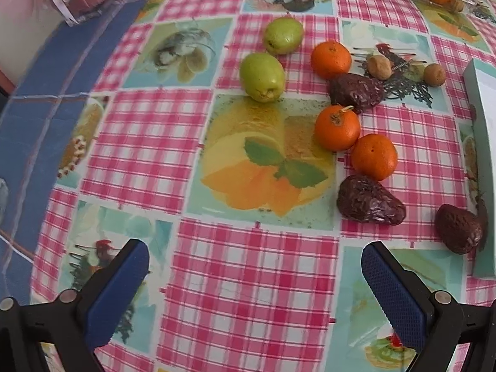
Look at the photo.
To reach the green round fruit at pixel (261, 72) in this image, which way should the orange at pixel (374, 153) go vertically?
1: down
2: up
2: up
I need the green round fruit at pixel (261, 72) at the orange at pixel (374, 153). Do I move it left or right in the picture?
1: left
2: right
2: right
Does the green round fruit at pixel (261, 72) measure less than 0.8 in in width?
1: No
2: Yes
1: No
